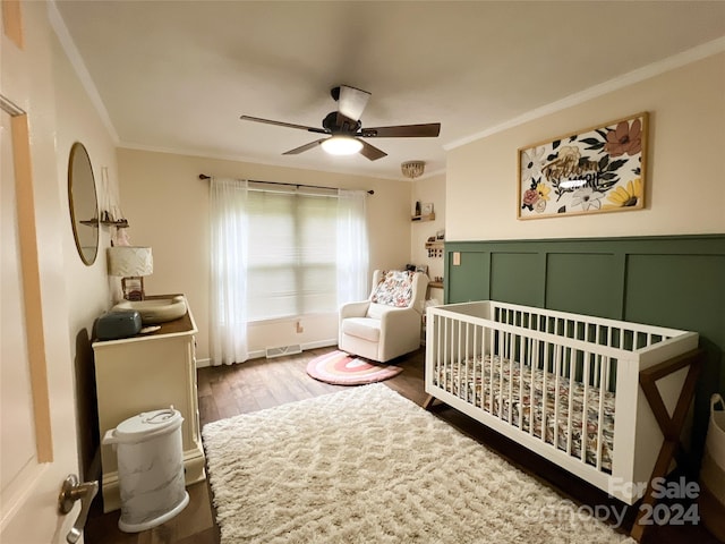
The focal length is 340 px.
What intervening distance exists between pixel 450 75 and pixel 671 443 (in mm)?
2236

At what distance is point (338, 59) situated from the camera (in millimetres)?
1854

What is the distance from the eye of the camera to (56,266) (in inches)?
24.7

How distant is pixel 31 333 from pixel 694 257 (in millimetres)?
2681

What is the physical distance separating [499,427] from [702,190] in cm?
173

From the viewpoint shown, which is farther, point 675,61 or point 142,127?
point 142,127

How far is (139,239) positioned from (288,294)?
1634 millimetres

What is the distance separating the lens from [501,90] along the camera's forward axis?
221 cm

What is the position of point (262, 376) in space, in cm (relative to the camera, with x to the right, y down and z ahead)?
(-101, 106, 338)

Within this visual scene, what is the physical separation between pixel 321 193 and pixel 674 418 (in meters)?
3.68

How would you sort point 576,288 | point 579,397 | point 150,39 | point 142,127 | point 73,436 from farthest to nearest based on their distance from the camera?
point 142,127 > point 576,288 > point 579,397 > point 150,39 > point 73,436

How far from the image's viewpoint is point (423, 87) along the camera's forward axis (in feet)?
7.10

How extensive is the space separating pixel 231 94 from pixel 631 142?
2.56 m

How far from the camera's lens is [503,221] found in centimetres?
286

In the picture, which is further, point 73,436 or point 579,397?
point 579,397

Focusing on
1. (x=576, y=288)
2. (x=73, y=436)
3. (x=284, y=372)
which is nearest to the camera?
(x=73, y=436)

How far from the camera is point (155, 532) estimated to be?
61.9 inches

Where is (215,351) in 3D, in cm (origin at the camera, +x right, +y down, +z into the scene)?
(-161, 87, 367)

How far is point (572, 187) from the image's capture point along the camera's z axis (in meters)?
2.37

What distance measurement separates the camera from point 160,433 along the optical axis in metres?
1.58

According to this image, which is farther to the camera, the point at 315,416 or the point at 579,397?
the point at 315,416

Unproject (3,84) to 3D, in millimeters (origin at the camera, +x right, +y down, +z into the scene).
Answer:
(-511, -267, 478)

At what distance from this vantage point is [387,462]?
199 cm
